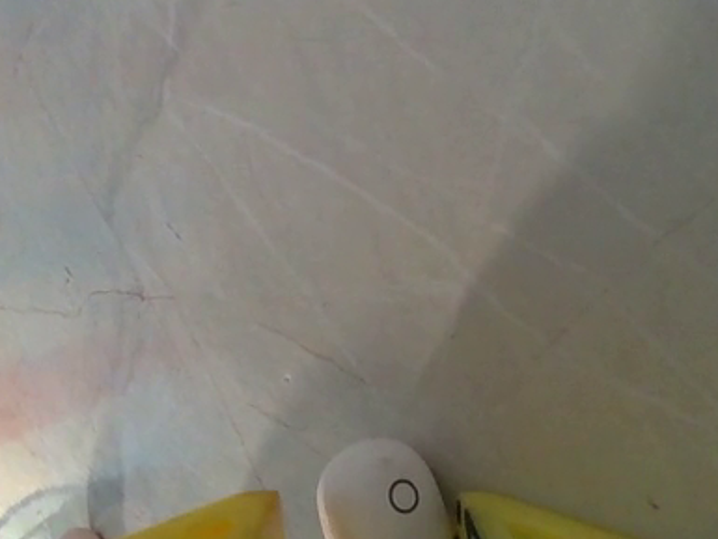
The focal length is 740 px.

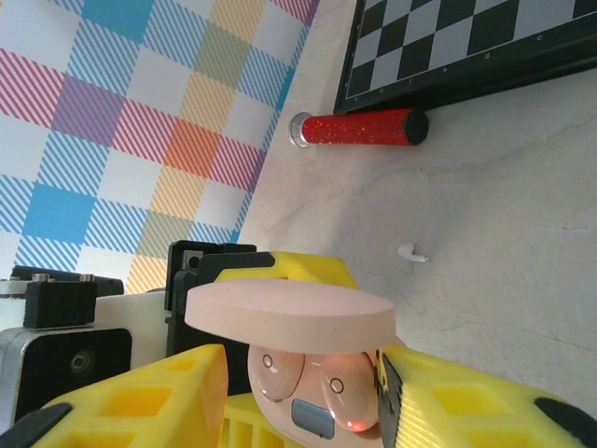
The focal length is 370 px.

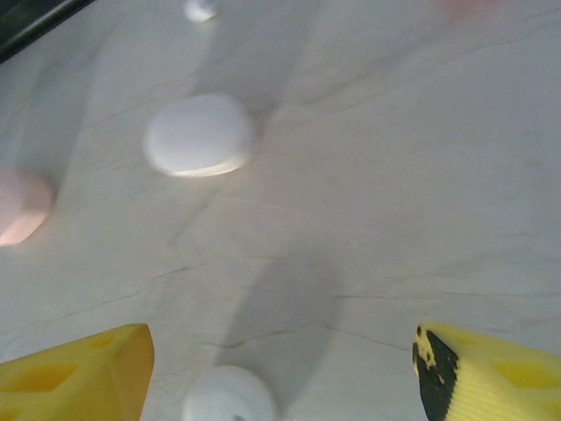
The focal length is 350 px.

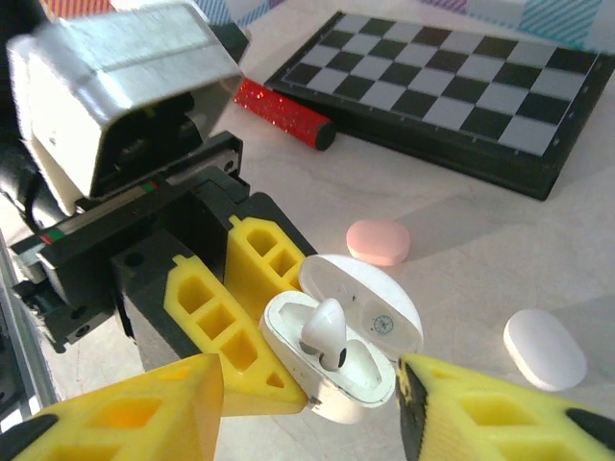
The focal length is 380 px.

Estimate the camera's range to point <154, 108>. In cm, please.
8.4
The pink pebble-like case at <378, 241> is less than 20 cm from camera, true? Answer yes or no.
no
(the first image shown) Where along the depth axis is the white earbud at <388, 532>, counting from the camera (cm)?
9.0
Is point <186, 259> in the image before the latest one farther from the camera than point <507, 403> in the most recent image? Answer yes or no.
yes
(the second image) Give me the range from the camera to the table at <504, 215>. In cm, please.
30.7
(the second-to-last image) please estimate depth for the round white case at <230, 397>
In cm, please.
17.2
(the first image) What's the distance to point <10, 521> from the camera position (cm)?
30.1
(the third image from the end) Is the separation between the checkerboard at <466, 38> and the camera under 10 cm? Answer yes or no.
no
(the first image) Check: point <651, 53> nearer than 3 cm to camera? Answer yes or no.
no
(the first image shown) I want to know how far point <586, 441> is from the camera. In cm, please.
7.7
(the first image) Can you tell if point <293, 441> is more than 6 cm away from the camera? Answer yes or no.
yes
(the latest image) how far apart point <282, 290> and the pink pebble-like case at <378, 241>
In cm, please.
23.1
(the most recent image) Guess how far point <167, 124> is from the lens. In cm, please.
9.5
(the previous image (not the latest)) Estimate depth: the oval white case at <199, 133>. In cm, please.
18.0
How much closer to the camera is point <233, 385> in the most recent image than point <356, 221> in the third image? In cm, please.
6.2
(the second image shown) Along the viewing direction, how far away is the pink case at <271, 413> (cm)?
11.9
